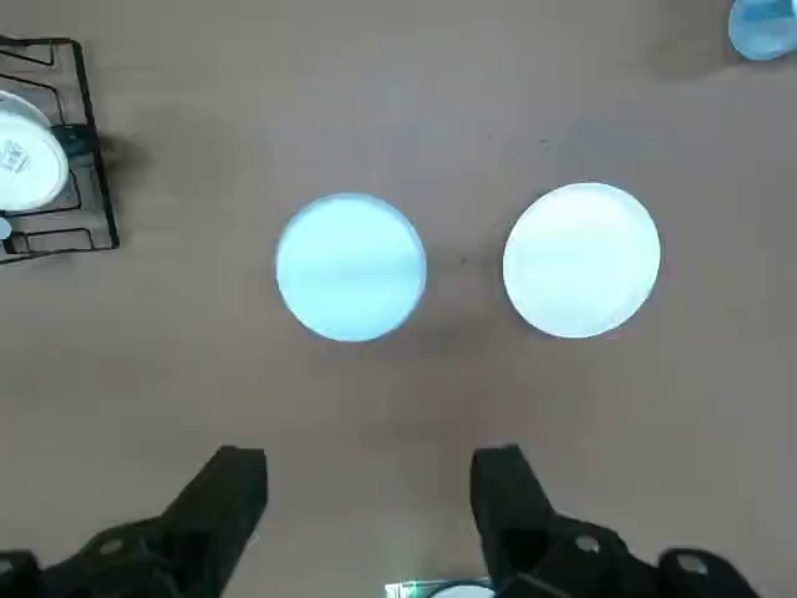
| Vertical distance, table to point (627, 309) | 0.6 inches |
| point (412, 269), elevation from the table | 0.8 inches |
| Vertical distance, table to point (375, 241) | 1.1 inches |
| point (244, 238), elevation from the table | 0.0 inches |
